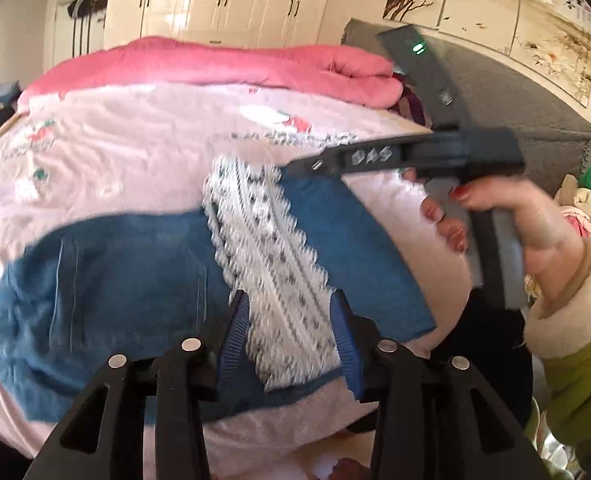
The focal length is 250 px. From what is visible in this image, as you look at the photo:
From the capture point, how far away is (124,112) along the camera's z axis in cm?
39.8

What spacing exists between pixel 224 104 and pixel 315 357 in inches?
21.88

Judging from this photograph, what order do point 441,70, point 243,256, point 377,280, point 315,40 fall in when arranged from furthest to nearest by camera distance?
point 315,40
point 377,280
point 243,256
point 441,70

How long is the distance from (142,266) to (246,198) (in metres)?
0.11

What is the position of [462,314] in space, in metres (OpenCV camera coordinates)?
(0.202, 0.090, 0.246)

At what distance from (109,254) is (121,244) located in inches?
0.56

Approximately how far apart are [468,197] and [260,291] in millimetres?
153

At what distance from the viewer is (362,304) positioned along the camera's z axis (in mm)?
198

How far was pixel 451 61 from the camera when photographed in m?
1.05

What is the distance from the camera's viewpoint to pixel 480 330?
223 millimetres

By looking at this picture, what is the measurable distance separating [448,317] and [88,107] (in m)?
0.81

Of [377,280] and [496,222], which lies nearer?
[496,222]

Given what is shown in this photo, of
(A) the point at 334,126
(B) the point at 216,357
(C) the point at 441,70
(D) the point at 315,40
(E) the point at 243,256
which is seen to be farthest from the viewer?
(D) the point at 315,40

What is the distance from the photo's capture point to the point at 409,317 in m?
0.20

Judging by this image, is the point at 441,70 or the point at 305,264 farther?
the point at 305,264

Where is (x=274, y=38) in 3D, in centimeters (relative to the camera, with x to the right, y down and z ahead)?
(-21.8, -224.7, 215.7)

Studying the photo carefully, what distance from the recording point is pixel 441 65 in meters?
0.11

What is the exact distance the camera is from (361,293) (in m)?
0.20

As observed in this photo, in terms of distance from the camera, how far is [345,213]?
0.861 ft

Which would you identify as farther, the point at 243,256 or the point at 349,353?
the point at 243,256

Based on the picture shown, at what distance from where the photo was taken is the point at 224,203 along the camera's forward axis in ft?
0.72

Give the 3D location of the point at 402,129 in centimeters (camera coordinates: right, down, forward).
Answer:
(35.8, -36.8, 73.1)

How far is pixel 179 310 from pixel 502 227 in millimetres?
230
